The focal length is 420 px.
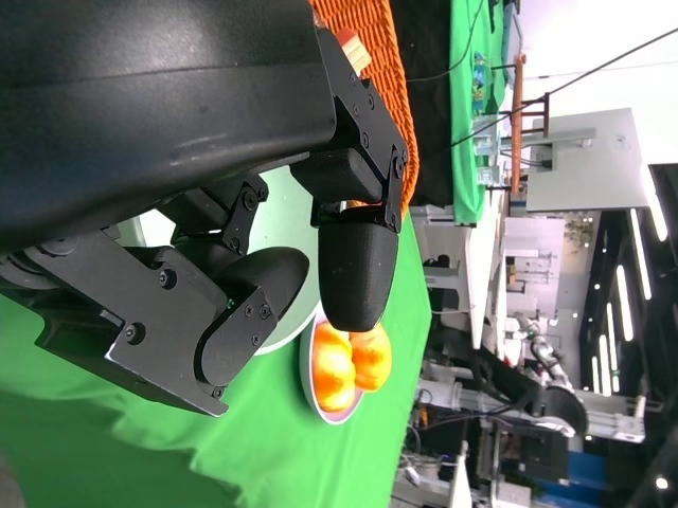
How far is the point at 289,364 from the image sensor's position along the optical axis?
1.433ft

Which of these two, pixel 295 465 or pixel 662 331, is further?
pixel 662 331

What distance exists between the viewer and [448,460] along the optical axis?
3.169m

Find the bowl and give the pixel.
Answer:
(284, 341)

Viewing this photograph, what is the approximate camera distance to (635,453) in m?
4.983

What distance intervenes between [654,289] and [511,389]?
4044 millimetres

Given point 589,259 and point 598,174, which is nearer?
point 598,174

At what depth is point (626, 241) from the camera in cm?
482.2

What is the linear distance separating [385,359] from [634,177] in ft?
3.907

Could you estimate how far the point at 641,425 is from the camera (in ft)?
7.683

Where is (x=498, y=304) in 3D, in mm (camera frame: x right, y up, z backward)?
(932, -302, -2543)

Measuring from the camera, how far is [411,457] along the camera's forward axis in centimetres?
323.2

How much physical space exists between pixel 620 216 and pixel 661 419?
2.454 m

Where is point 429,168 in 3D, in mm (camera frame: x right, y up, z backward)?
(206, 215, -1032)

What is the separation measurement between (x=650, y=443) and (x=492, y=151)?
18.637 feet

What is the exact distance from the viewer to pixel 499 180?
1056 mm

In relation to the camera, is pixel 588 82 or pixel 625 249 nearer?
pixel 588 82

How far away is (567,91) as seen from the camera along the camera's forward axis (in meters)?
1.750
